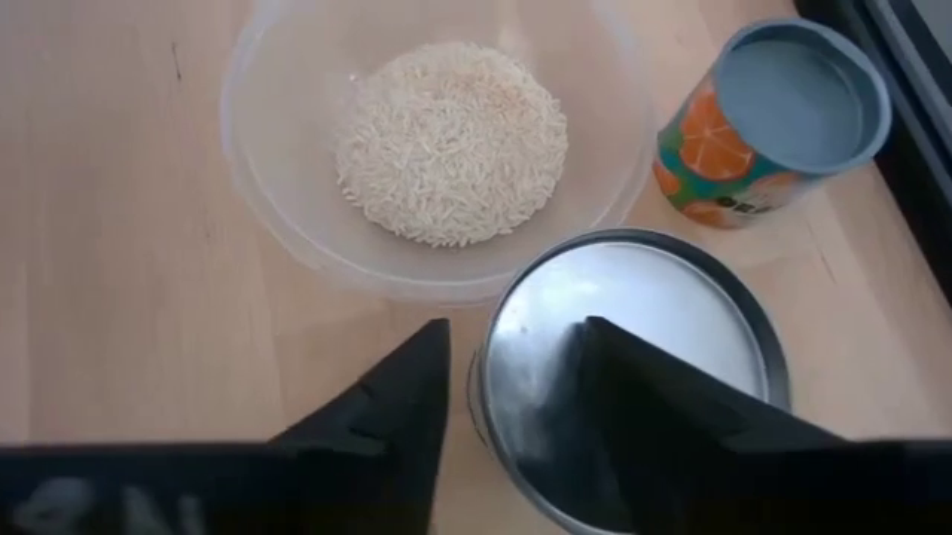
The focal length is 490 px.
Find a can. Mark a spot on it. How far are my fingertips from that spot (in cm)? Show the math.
Where the fingertips would meet: at (520, 352), depth ≈ 10.9 cm
Can: at (781, 121), depth ≈ 17.3 cm
Forward = object depth − fingertip depth = 17.3 − 10.9 = 6.4 cm
Right of the fingertips ≈ 10.0 cm
Down from the fingertips ≈ -7.2 cm
Straight-line distance = √(forward² + right² + down²) = √(6.4² + 10.0² + (-7.2)²) = 13.9 cm
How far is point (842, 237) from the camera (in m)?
0.220
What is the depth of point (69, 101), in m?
0.221
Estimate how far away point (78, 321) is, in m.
0.194
